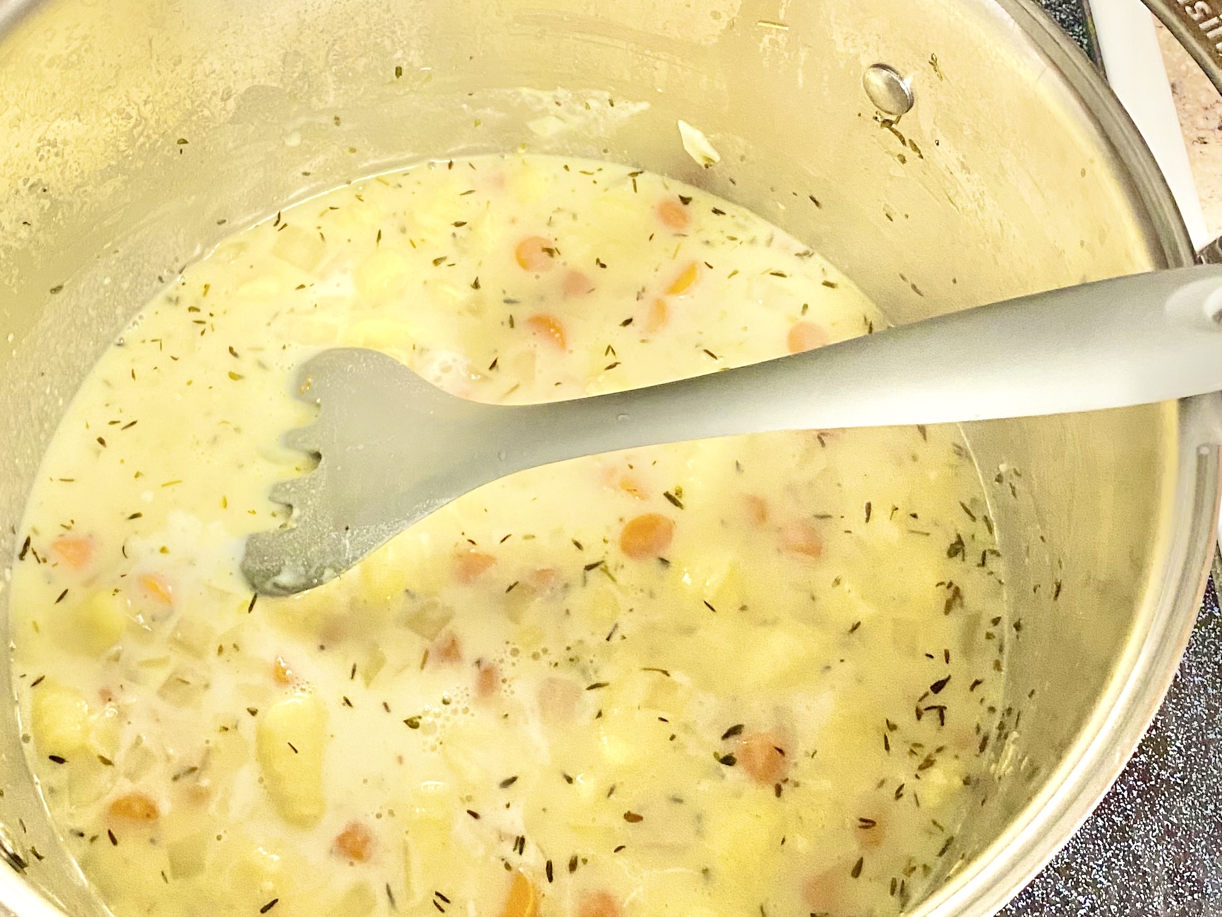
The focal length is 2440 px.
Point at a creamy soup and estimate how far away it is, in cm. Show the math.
Location: (506, 634)
Edge pixels: (12, 609), (1000, 650)
Size in the image = √((1000 - 12)² + (650 - 609)²) = 989 px
Real size ≈ 22.1 cm
Distance = focal length × real size / size in the image = 2440 × 22.1 / 989 = 54.5 cm
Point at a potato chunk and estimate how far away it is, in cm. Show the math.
Location: (293, 756)
Edge pixels: (290, 693), (298, 825)
Size in the image = √((298 - 290)² + (825 - 693)²) = 132 px
Real size ≈ 2.9 cm
Distance = focal length × real size / size in the image = 2440 × 2.9 / 132 = 53.6 cm
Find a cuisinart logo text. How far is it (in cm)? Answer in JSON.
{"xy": [1219, 31], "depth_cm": 46.5}
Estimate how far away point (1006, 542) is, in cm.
55.9
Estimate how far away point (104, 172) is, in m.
0.55
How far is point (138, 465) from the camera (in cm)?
57.0
